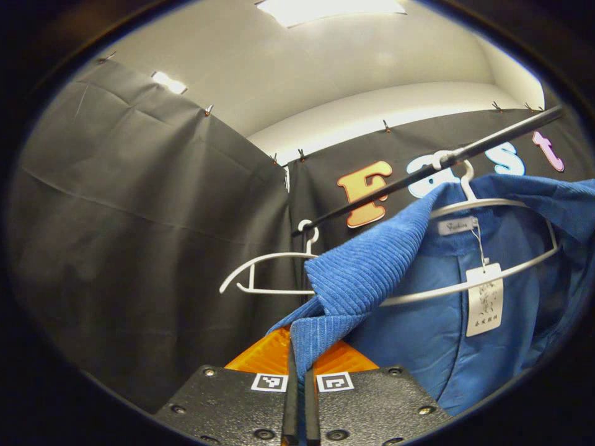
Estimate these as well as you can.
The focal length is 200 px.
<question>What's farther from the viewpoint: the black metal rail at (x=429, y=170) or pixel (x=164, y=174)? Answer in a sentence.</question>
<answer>Pixel (x=164, y=174) is deeper.</answer>
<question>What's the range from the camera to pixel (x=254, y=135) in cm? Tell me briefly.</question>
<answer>242 cm from the camera.</answer>
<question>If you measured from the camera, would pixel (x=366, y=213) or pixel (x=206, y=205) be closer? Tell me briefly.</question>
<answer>Pixel (x=206, y=205).</answer>
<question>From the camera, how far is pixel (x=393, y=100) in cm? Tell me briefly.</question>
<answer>Looks like 147 cm.</answer>
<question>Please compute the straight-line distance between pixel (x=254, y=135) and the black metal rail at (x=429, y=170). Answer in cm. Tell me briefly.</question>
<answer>265 cm</answer>
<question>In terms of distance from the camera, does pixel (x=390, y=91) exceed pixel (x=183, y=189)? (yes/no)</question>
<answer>yes</answer>
